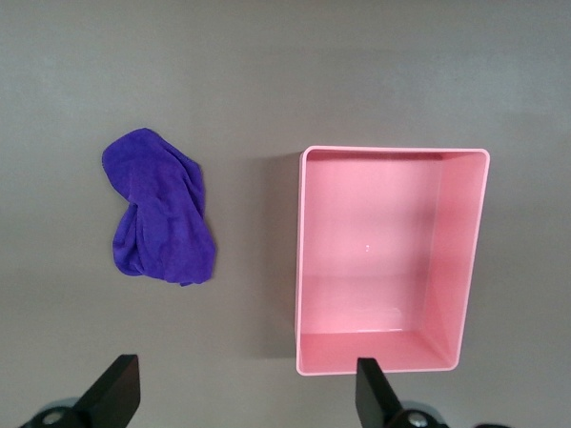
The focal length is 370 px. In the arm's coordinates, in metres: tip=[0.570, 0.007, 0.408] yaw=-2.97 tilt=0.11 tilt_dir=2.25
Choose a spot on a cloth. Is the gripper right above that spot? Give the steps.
Cloth: at (160, 222)
Where the gripper would land: (251, 212)
Offset right in the image ≈ -0.130 m
Offset up in the image ≈ -0.009 m
Image right, in the arm's axes = (cos(yaw), sin(yaw)) = (cos(-2.97), sin(-2.97)) = (-0.985, -0.171)
Image up, in the arm's axes = (-sin(yaw), cos(yaw)) = (0.171, -0.985)
Move = offset right * image right + offset up * image up = -0.130 * (-0.985, -0.171) + (-0.009) * (0.171, -0.985) = (0.127, 0.031) m
Target = tip + move = (0.570, 0.007) + (0.127, 0.031) = (0.697, 0.038) m
Distance to move = sqrt(0.127^2 + 0.031^2) = 0.131 m
Lined up (within 0.02 m)? 0.131 >= 0.02, so no
